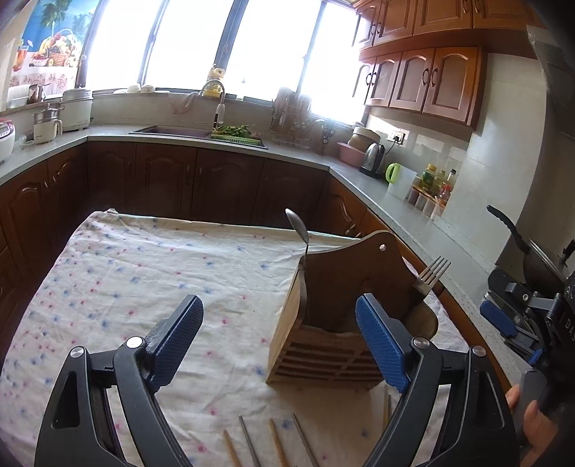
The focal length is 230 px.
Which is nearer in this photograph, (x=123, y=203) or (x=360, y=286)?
(x=360, y=286)

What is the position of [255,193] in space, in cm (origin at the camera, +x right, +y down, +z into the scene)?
(-17.4, -21.8, 122.9)

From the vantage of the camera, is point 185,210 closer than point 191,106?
Yes

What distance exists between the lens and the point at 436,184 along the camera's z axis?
3.386 feet

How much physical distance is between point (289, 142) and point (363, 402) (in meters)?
1.533

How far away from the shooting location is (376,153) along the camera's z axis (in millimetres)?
1288

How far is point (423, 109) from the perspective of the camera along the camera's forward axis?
84.7cm

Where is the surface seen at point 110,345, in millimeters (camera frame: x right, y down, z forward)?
(-208, 133, 182)

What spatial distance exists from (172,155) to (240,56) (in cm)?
108.7

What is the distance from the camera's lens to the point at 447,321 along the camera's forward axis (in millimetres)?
378

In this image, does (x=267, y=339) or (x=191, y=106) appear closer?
(x=267, y=339)

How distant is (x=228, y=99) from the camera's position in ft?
4.509

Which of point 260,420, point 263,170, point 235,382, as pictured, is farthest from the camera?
point 263,170

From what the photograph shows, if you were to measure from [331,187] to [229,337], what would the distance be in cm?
102.9

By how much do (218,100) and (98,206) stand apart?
1.077 m

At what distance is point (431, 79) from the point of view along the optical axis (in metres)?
0.754

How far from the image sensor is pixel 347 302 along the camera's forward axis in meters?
0.226

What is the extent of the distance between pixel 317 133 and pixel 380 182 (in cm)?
56.6

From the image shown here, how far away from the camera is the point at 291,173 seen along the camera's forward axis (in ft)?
3.950

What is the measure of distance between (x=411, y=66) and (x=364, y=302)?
142.0cm

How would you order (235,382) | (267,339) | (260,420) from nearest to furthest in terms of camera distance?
1. (260,420)
2. (235,382)
3. (267,339)

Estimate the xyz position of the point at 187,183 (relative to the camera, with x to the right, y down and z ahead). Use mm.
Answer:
(-532, -270, 1118)

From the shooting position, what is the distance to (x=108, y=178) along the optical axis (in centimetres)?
97.9
